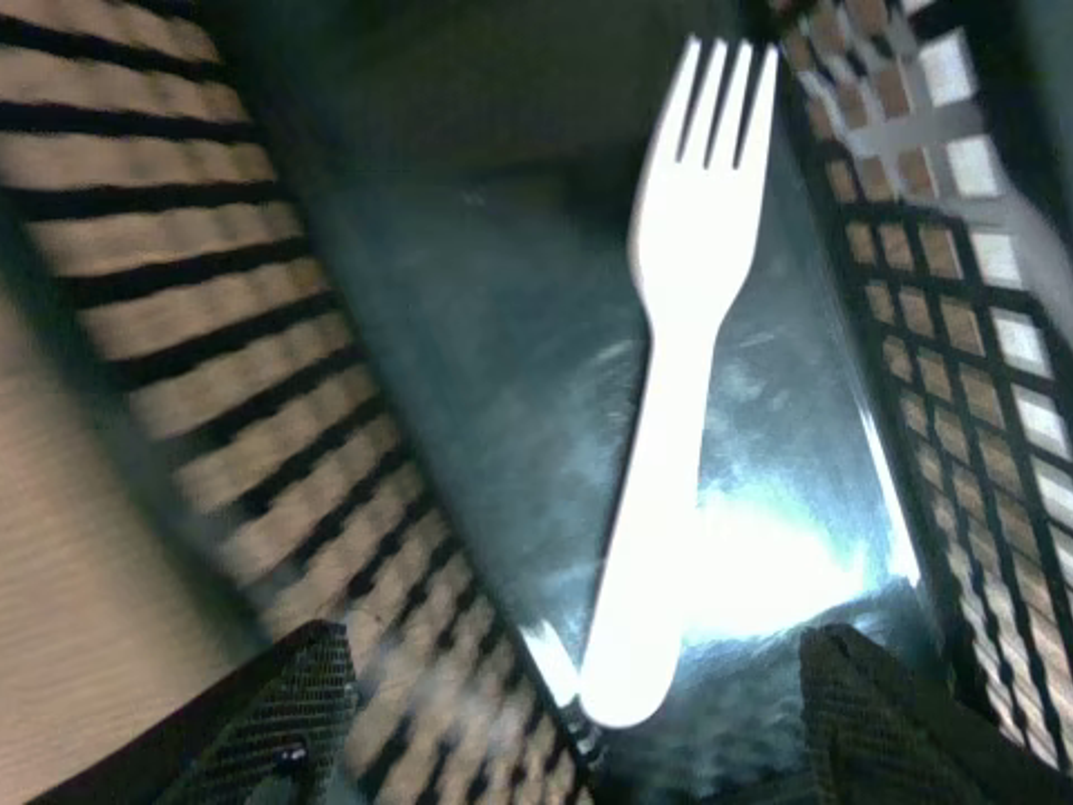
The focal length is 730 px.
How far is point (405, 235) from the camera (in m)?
0.17
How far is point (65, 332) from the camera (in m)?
0.10
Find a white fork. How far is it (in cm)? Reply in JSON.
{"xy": [700, 197], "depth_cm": 15.8}
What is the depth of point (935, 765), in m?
0.06
